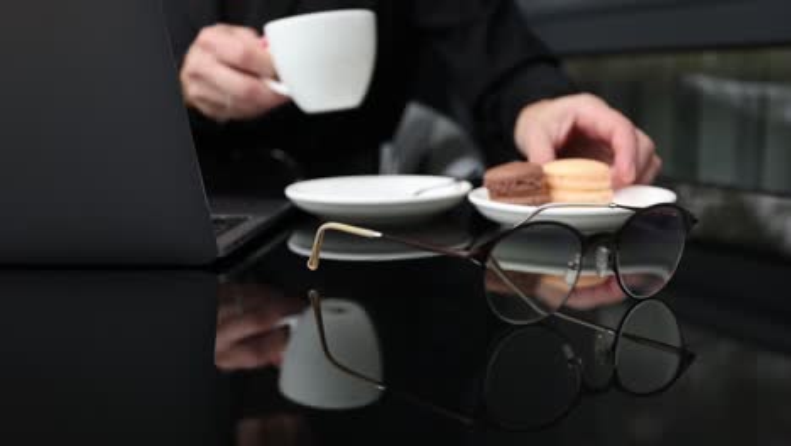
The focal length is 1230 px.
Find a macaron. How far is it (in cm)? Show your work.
Pixel: (578, 181)
Opposite edges: (545, 174), (610, 186)
Span in the image = sqrt((610 - 545)^2 + (186 - 174)^2) = 66 px
Actual span: about 4.8 cm
Distance = focal length * actual span / span in the image = 1230 * 4.8 / 66 = 89.5 cm
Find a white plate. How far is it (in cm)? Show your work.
Pixel: (575, 213)
Opposite edges: (480, 212), (675, 201)
Span in the image = sqrt((675 - 480)^2 + (212 - 201)^2) = 195 px
Actual span: about 13.5 cm
Distance = focal length * actual span / span in the image = 1230 * 13.5 / 195 = 85.2 cm
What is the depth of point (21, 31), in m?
0.720
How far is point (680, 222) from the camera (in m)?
0.782
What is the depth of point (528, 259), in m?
0.756
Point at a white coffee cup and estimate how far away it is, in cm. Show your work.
Pixel: (323, 58)
Opposite edges: (267, 80), (376, 46)
Span in the image = sqrt((376 - 267)^2 + (80 - 46)^2) = 114 px
Actual span: about 8.4 cm
Distance = focal length * actual span / span in the image = 1230 * 8.4 / 114 = 90.6 cm
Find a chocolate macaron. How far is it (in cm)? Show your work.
Pixel: (518, 183)
Opposite edges: (484, 178), (546, 190)
Span in the image = sqrt((546 - 484)^2 + (190 - 178)^2) = 63 px
Actual span: about 4.6 cm
Distance = focal length * actual span / span in the image = 1230 * 4.6 / 63 = 89.8 cm
